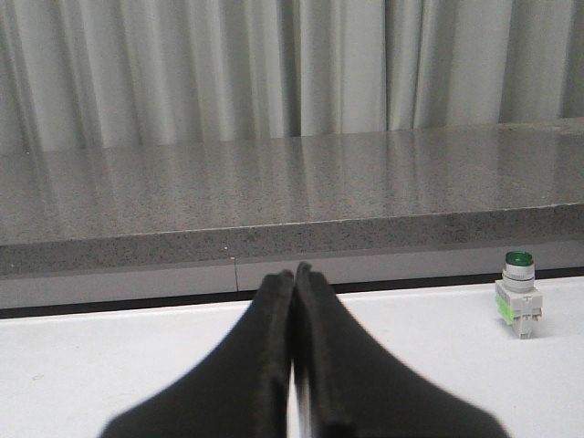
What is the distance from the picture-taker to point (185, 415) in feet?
0.200

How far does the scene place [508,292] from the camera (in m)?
0.434

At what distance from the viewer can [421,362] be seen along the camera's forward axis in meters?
0.415

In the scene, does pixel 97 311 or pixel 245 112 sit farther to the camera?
pixel 245 112

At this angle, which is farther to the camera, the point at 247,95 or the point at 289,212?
the point at 247,95

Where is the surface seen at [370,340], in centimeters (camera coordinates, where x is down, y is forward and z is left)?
(2.7, 8.4, -1.5)

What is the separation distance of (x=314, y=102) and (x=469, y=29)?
0.420 meters

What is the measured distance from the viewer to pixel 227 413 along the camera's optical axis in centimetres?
6.1

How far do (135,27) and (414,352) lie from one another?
0.973m

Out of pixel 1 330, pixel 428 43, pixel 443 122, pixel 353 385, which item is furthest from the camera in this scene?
pixel 443 122

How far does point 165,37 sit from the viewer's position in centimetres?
106.8

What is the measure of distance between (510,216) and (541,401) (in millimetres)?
217

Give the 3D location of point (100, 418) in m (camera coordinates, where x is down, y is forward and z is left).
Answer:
(0.183, 0.375, 0.160)

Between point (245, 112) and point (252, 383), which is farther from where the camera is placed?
point (245, 112)

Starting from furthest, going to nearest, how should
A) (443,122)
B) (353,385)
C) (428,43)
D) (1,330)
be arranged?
(443,122) → (428,43) → (1,330) → (353,385)

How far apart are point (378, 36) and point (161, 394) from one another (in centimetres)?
109.8

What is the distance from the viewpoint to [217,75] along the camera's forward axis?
1.091 m

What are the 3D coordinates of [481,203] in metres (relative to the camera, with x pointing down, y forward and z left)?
(0.006, 0.533, -0.224)

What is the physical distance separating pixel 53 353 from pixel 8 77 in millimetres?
900

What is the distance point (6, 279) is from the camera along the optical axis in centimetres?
52.6

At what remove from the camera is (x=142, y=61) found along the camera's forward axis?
3.567 feet

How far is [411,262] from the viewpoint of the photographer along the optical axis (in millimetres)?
538

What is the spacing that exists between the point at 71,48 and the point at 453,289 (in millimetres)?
1023
